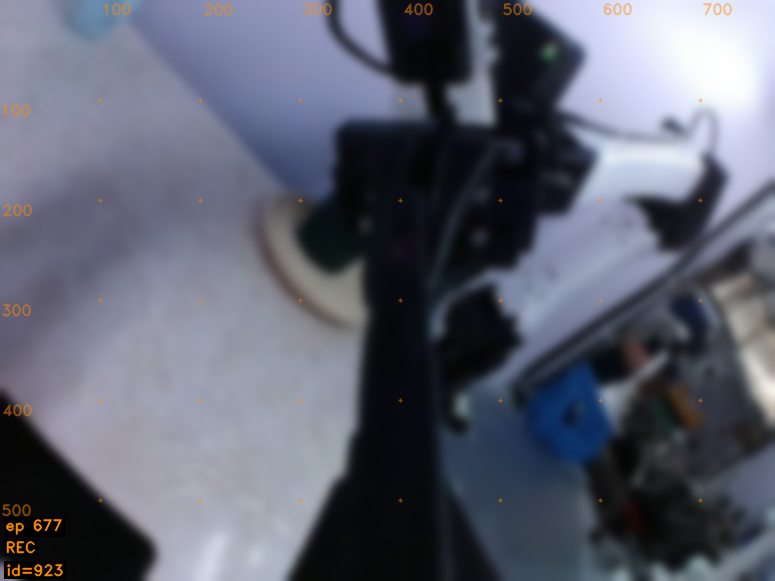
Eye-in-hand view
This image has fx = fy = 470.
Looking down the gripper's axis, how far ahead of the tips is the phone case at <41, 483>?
Roughly 2 inches
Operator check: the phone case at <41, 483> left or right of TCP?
Left
